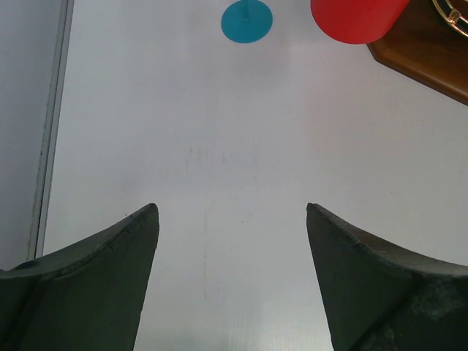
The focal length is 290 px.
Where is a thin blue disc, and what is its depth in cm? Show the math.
Location: (243, 28)
Edges: (221, 21), (272, 21)
Apparent size = 272 - 221 = 51 px
True size: about 7.4 cm
Depth = focal length * true size / apparent size = 290 * 7.4 / 51 = 42.1 cm
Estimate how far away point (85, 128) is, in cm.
41.2
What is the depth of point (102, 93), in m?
0.421
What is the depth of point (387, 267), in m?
0.071
